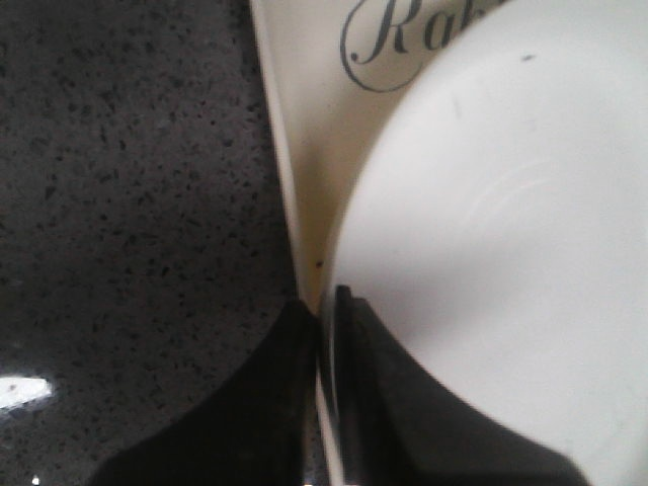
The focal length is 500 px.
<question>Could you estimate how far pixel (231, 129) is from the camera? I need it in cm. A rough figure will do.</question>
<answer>Roughly 14cm from the viewpoint.</answer>
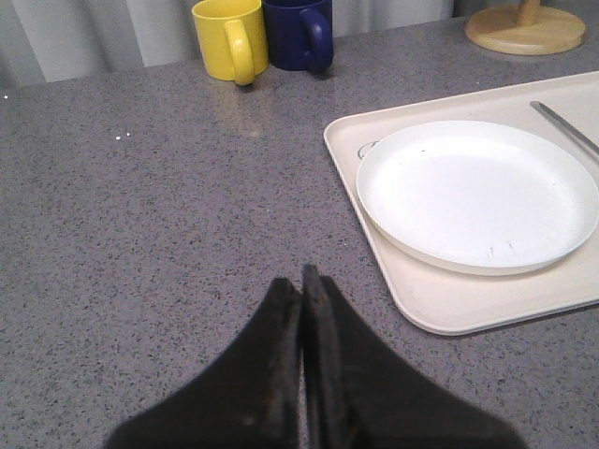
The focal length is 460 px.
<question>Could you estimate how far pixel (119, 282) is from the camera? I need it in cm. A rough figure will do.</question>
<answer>Roughly 35cm from the viewpoint.</answer>
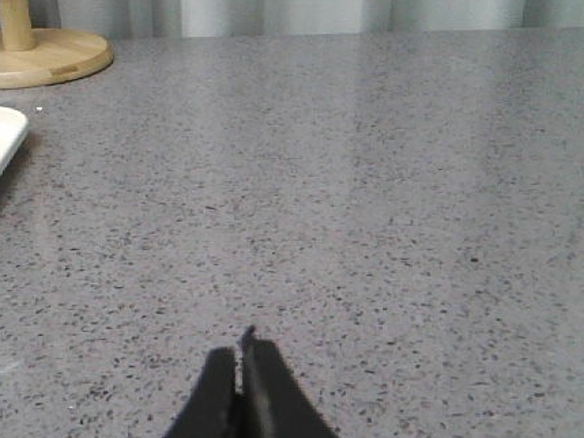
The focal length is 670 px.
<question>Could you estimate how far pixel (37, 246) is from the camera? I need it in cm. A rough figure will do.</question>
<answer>Roughly 29cm from the viewpoint.</answer>
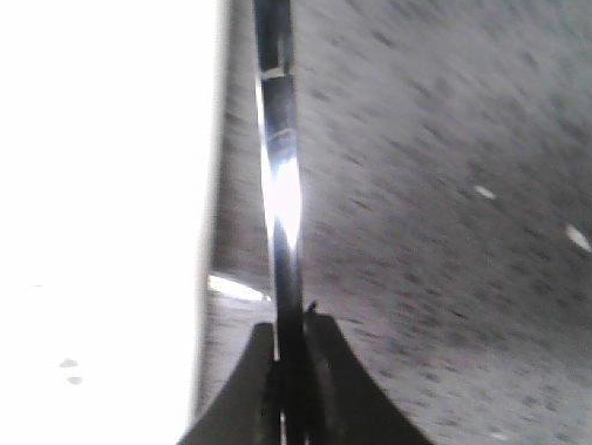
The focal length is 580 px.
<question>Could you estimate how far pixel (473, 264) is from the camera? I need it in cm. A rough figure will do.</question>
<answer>Roughly 18cm from the viewpoint.</answer>
